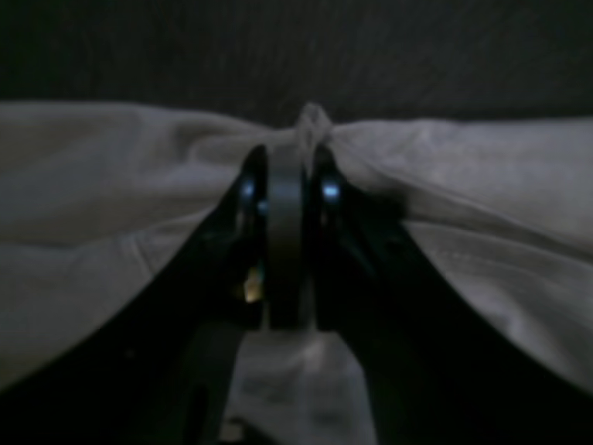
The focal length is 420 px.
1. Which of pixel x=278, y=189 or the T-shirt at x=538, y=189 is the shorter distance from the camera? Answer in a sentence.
The closer one is pixel x=278, y=189.
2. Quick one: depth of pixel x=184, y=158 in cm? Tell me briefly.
Around 13.4 centimeters.
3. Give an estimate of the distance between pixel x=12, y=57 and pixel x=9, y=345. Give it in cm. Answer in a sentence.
It comes to 10.0 centimeters.
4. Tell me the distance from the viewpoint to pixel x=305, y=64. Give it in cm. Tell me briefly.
Somewhere near 12.7 centimeters.
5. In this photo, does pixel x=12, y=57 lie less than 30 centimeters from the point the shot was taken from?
yes
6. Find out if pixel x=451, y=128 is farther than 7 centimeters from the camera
yes
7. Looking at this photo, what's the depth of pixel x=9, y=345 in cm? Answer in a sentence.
It's 15.3 centimeters away.
